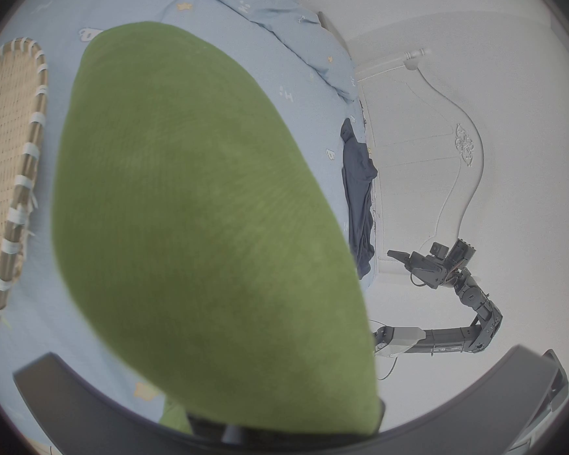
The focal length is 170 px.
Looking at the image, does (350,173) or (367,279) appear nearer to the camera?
(350,173)

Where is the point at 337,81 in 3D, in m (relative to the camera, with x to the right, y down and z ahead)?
(0.219, -0.593, 0.529)

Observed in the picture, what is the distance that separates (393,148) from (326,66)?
612 mm

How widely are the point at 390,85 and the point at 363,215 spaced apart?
0.91m

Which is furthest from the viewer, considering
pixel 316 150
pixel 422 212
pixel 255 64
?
pixel 422 212

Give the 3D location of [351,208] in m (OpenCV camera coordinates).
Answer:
(0.242, -0.067, 0.588)

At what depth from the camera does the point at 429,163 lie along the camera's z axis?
68.8 centimetres

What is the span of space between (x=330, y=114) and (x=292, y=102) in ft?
0.77

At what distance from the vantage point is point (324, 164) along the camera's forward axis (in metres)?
0.46

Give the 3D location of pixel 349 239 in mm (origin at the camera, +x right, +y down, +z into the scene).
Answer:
(230, 43, 582)

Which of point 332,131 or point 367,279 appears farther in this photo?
point 367,279

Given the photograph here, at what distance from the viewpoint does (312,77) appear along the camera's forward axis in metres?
0.45

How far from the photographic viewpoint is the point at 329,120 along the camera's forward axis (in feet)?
1.68

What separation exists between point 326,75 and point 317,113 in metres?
0.24

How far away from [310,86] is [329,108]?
119 millimetres

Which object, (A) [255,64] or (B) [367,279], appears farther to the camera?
(B) [367,279]

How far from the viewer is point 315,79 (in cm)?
45.9

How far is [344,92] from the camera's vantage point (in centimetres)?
58.7

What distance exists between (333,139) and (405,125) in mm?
643

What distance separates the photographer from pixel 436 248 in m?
0.31

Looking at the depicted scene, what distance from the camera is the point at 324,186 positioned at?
460 mm

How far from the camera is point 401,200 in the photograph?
2.658ft

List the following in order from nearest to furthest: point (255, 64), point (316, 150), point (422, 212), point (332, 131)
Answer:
point (255, 64)
point (316, 150)
point (332, 131)
point (422, 212)
